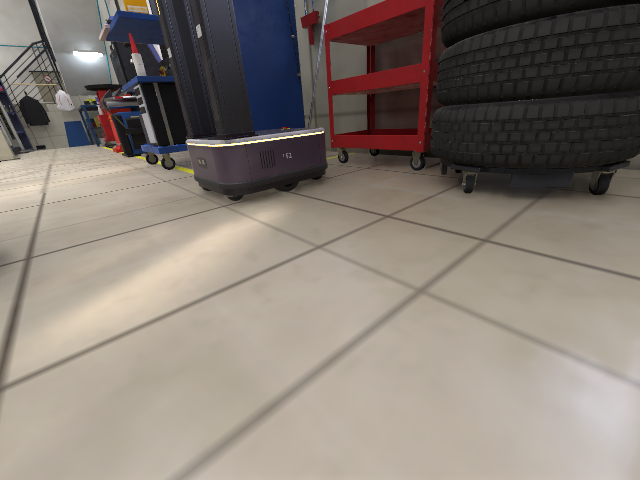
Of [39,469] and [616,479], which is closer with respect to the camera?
[616,479]

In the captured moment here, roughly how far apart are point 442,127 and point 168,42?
3.761ft

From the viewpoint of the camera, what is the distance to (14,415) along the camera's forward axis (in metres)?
0.351

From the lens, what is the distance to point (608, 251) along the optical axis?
0.598 metres

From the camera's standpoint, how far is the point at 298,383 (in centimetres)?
36.2

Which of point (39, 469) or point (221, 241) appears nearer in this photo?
point (39, 469)

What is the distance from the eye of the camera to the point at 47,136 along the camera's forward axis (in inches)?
280.07

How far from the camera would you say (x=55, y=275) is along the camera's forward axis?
0.694m

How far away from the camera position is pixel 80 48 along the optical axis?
20.940 feet

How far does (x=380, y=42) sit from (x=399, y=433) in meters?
2.066

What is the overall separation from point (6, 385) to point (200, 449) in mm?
328

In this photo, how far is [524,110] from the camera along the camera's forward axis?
805 mm

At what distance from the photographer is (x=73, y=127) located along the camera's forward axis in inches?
289.39

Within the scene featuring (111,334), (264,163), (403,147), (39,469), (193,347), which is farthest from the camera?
(403,147)

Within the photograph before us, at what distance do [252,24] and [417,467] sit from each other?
204.8 cm

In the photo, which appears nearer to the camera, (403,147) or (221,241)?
(221,241)

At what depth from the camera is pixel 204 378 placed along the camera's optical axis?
0.380 m

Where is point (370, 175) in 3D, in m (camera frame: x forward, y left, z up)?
(1.461, -0.262, 0.334)

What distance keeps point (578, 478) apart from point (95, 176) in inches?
112.19

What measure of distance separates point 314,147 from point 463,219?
0.739 metres

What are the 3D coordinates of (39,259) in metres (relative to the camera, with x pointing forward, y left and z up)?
(0.792, 0.788, -0.055)

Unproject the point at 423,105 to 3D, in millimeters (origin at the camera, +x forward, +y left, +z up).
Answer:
(1306, -480, 623)

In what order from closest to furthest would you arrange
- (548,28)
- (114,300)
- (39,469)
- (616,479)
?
(616,479), (39,469), (114,300), (548,28)
